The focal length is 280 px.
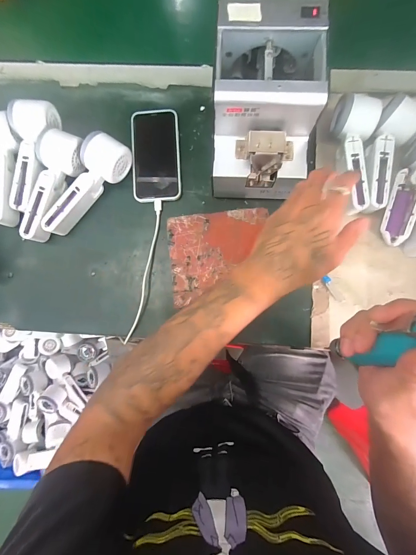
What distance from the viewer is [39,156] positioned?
41.1 cm

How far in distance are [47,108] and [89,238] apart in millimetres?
199

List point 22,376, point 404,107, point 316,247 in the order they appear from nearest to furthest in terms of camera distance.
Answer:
point 316,247
point 404,107
point 22,376

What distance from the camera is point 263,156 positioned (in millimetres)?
347

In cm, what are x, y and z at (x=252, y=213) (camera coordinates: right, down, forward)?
(6.3, -9.1, 39.7)

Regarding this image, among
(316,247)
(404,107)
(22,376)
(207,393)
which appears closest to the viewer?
(316,247)

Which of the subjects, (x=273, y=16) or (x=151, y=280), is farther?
(x=151, y=280)

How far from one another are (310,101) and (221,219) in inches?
6.69

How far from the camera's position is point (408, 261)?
1.375 ft

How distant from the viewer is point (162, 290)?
1.409ft

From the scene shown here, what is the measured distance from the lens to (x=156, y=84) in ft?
1.480

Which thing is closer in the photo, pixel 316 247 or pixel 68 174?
pixel 316 247

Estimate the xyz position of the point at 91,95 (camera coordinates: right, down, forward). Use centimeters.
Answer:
(-19.0, -29.7, 45.8)

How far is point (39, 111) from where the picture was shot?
0.413 meters

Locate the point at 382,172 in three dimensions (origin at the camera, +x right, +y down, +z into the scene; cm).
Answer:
(24.6, -14.8, 39.5)

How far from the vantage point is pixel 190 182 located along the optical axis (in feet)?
1.472

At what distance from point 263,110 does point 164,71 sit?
0.233 metres

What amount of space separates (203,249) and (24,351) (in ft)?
2.531

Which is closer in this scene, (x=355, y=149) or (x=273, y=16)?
(x=273, y=16)

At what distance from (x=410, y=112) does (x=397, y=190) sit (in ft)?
0.345

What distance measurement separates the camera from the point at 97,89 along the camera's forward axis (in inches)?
18.02

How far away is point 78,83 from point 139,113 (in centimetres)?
12.0

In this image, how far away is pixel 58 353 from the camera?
2.696 ft
